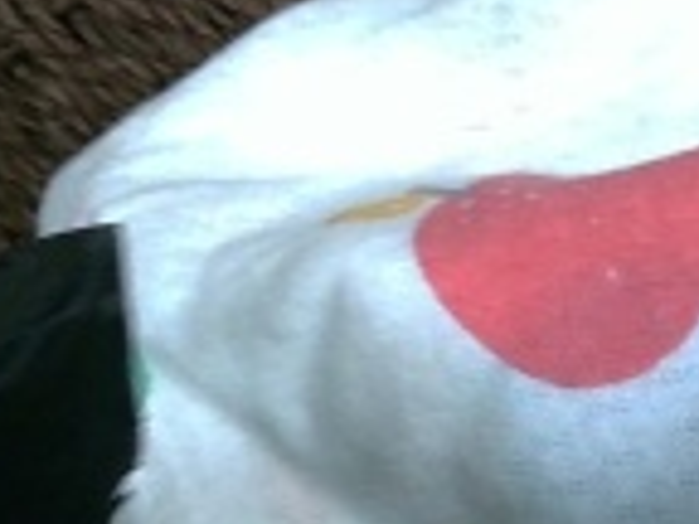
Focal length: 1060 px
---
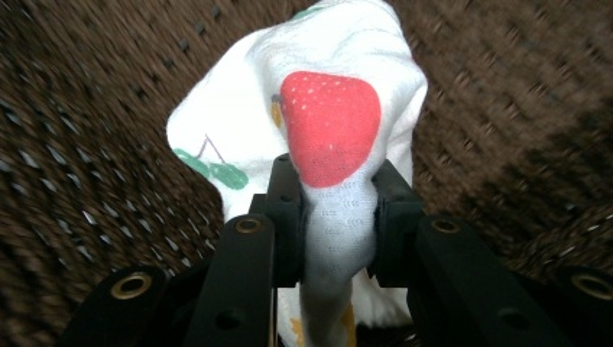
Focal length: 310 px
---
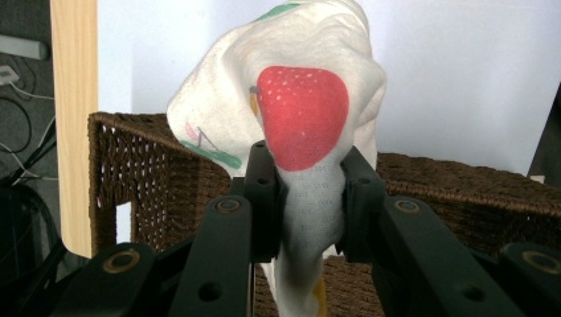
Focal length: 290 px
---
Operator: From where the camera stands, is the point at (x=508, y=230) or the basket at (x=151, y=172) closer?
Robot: That would be the point at (x=508, y=230).
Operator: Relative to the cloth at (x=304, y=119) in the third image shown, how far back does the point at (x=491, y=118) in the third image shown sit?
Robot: 7.5 inches.
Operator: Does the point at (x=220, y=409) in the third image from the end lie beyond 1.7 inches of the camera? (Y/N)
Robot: Y
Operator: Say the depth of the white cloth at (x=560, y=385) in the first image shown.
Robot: Estimated at 3.1 inches.
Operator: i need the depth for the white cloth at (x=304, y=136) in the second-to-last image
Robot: It's 3.0 inches away.
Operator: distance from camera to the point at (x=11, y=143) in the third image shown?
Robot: It's 54.3 inches away.
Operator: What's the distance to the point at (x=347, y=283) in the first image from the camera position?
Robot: 3.5 inches from the camera.
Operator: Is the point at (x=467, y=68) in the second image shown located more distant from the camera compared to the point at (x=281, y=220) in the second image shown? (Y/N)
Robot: Y
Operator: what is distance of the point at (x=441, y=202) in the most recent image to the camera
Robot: I'd say 11.4 inches.
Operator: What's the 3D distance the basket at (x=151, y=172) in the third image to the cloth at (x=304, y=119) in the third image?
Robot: approx 11.7 inches
